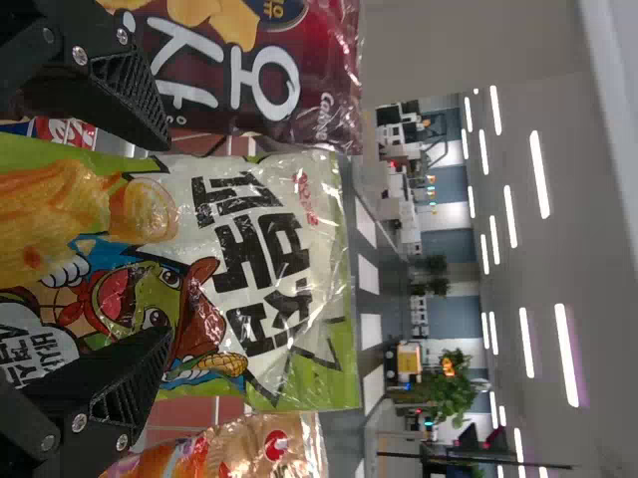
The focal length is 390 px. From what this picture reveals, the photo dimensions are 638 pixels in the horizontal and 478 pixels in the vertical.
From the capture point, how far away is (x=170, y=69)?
0.803 ft

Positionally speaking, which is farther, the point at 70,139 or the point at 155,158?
the point at 70,139

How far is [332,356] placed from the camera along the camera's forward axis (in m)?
0.217

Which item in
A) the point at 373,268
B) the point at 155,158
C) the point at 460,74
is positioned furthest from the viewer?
the point at 373,268

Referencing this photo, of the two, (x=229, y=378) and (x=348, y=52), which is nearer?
(x=229, y=378)

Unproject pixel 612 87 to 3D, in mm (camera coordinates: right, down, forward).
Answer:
(170, -88, 228)

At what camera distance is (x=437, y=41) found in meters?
1.877

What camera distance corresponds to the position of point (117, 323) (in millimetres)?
180

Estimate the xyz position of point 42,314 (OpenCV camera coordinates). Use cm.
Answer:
(-12.3, 3.4, 17.0)

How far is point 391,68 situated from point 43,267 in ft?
7.092

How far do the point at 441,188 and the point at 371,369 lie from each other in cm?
420.7

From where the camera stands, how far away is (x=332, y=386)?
21.3cm

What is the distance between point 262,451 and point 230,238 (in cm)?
11.4

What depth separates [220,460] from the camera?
0.198 meters

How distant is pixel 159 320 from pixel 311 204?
107 millimetres

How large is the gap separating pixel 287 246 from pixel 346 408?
93 mm

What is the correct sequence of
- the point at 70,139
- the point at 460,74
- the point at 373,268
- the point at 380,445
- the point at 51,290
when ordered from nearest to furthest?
1. the point at 51,290
2. the point at 70,139
3. the point at 460,74
4. the point at 380,445
5. the point at 373,268

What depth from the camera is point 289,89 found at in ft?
0.884

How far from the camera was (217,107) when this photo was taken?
0.255 metres

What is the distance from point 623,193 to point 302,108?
0.200 metres

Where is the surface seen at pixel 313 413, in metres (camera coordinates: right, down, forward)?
(-0.006, 0.103, 0.226)

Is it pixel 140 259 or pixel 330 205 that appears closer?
pixel 140 259

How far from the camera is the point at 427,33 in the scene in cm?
184.3
